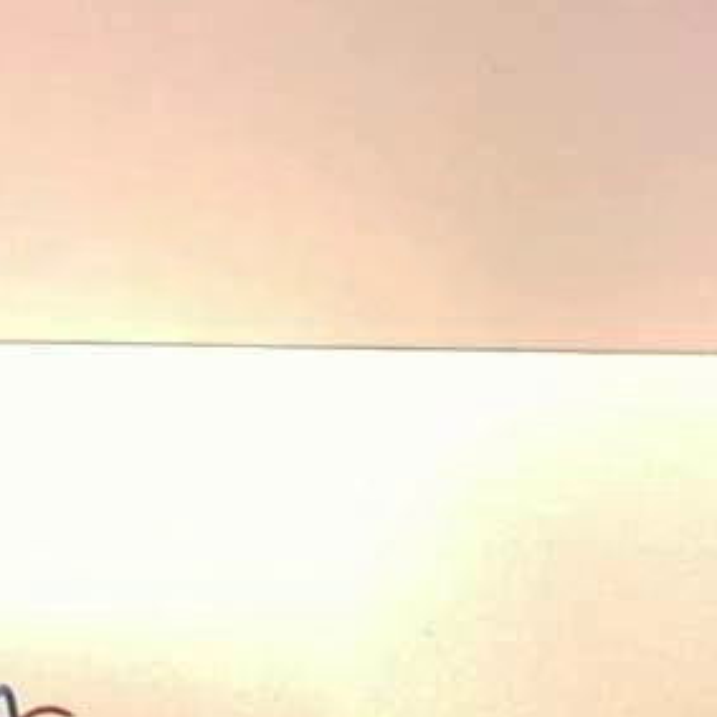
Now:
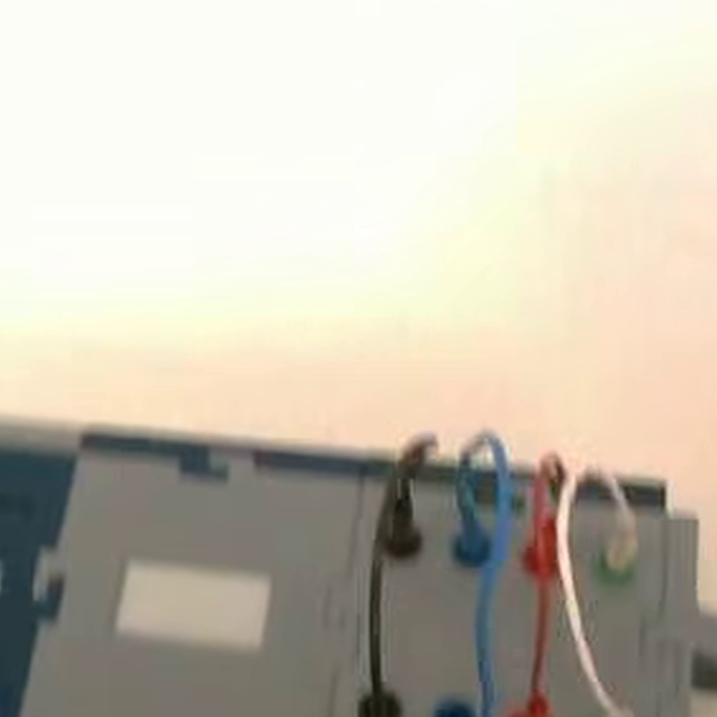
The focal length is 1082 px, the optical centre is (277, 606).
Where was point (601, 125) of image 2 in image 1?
[557, 487]
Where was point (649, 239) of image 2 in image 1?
[604, 580]
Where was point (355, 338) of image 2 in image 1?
[343, 660]
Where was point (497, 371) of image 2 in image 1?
[473, 691]
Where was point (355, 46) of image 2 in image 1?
[344, 421]
